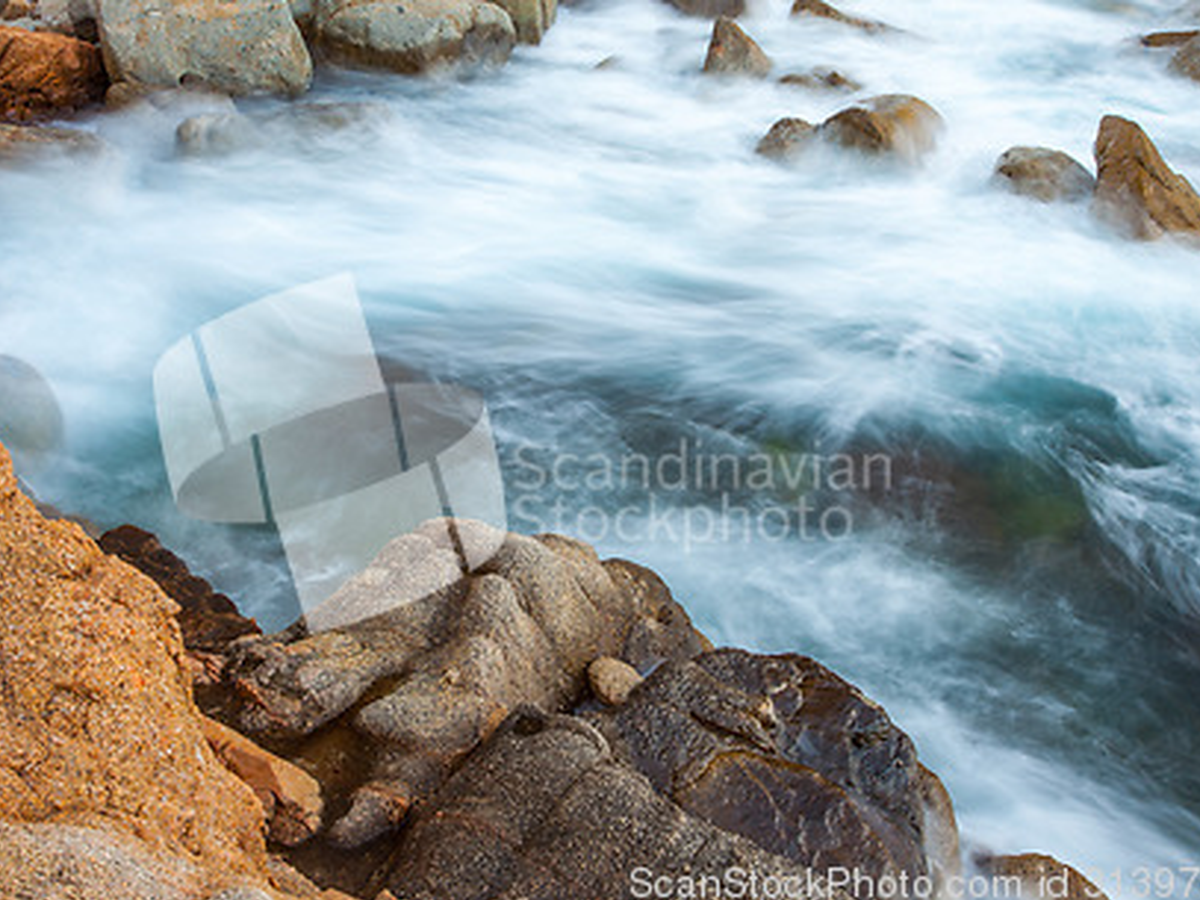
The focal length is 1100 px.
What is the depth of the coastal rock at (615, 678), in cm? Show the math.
Edge pixels: (590, 663), (629, 696)
True span ≈ 20.2 cm
Span in the image = √((629 - 590)² + (696 - 663)²) = 51 px
Depth = focal length · true span / span in the image = 1100 · 20.2 / 51 = 435.7 cm
